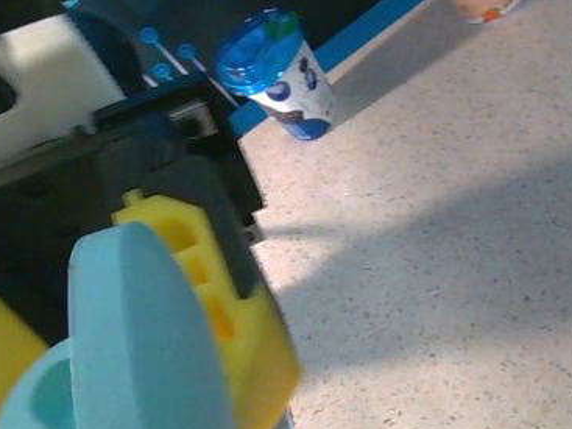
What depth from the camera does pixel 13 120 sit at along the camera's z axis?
16.7cm

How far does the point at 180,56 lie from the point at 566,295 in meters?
0.510

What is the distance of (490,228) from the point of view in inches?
17.35

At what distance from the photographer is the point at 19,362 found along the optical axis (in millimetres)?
145

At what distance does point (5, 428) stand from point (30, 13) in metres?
0.085

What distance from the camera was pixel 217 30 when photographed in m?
0.709

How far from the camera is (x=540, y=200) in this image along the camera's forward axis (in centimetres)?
42.8

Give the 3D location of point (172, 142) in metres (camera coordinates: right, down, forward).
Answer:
(-0.028, -0.018, 0.156)

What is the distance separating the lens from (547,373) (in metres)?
0.355

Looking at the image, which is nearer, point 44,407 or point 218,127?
point 44,407

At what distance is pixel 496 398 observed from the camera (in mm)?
365

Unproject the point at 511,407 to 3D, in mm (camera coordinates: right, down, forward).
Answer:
(139, 119, 356)

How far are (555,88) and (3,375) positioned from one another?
1.525 feet

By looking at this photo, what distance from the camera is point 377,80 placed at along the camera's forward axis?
2.057 feet

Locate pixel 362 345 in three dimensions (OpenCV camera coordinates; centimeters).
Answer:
(5.7, 9.8, 44.9)

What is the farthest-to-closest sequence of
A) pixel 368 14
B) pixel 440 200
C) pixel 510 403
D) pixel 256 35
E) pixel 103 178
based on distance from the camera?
pixel 368 14 → pixel 256 35 → pixel 440 200 → pixel 510 403 → pixel 103 178

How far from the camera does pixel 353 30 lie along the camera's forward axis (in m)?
0.720

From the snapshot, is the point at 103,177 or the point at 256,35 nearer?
the point at 103,177

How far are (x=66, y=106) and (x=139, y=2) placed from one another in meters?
0.547

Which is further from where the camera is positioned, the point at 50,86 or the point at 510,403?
the point at 510,403

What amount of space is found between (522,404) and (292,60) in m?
0.359

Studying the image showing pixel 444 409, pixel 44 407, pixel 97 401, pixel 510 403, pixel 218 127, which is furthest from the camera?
pixel 444 409

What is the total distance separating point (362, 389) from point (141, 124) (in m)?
0.317
